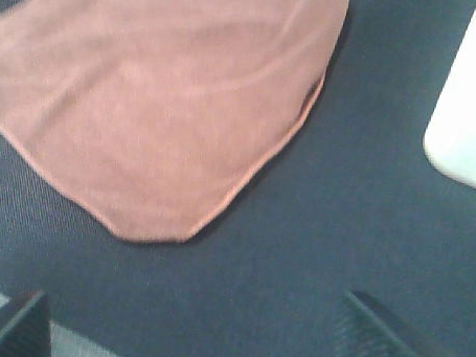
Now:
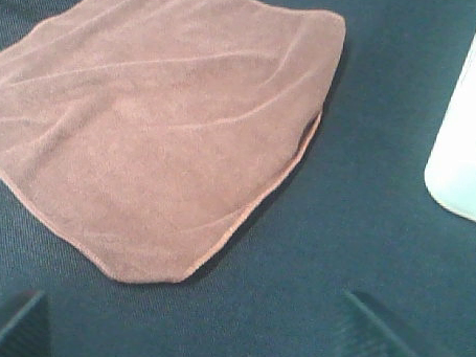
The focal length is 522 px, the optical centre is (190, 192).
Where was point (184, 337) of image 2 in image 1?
[188, 293]
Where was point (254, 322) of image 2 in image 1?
[255, 280]
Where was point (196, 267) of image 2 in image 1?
[199, 227]
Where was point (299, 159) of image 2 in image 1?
[302, 123]
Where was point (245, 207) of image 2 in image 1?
[247, 170]
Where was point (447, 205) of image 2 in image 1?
[444, 171]
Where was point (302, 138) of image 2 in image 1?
[305, 103]
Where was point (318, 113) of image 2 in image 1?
[321, 78]
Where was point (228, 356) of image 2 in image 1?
[230, 311]
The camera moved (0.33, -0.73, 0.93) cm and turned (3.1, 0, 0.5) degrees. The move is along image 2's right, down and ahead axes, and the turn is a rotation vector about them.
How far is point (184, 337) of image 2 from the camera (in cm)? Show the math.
In image 1: (188, 293)
Lens distortion: small
Corrected for the turn = (188, 293) rotated by (-3.1, 0, -0.5) degrees = (189, 323)
Shift in y = 323 - 337 = -14 px
Pixels from centre = 323 - 192 = 131 px
Depth = (focal length · move down - pixels from centre · move ahead) / shift = (522 · (-0.73) - 131 · 0.93) / (-14) = (-381.06 - 121.83) / (-14) = -502.89 / (-14) = 35.9 cm
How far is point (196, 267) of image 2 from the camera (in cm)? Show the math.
In image 1: (199, 227)
Lens distortion: small
Corrected for the turn = (199, 227) rotated by (-3.1, 0, -0.5) degrees = (199, 255)
Shift in y = 255 - 267 = -12 px
Pixels from centre = 255 - 192 = 63 px
Depth = (focal length · move down - pixels from centre · move ahead) / shift = (522 · (-0.73) - 63 · 0.93) / (-12) = (-381.06 - 58.59) / (-12) = -439.65 / (-12) = 36.6 cm
